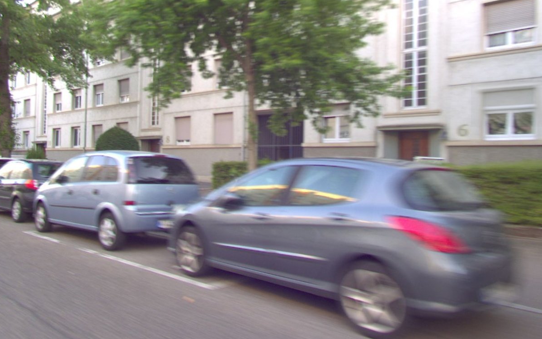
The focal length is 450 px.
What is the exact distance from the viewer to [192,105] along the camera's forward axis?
26087 millimetres

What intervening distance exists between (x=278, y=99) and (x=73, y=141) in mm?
28236

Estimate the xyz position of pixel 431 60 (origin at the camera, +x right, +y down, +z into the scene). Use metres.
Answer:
(6.10, -4.04, 17.30)

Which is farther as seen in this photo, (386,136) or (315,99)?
(386,136)

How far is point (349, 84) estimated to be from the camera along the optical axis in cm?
1276

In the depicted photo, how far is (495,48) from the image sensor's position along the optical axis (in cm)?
1586

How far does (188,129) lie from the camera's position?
26646 mm

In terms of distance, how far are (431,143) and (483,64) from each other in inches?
127

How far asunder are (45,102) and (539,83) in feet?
129

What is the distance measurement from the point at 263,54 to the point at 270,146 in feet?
43.6

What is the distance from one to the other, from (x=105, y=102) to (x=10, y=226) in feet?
80.2

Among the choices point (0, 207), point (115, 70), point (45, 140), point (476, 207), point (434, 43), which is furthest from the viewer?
point (45, 140)

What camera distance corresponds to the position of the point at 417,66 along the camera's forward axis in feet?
58.7

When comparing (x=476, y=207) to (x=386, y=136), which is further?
(x=386, y=136)

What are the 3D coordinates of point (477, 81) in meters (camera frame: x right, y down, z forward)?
(7.17, -3.00, 16.01)

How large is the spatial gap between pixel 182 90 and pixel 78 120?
2805cm

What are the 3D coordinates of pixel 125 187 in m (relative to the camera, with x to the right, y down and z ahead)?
(-2.26, 0.27, 6.91)

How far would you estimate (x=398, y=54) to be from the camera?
18190 mm

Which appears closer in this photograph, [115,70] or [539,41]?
[539,41]

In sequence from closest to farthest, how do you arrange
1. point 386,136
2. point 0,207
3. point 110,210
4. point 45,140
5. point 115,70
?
point 110,210 → point 0,207 → point 386,136 → point 115,70 → point 45,140

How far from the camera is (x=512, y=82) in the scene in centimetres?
1533

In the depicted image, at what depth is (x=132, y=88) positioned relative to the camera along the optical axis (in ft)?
99.5

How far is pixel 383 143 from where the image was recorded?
18.4 m
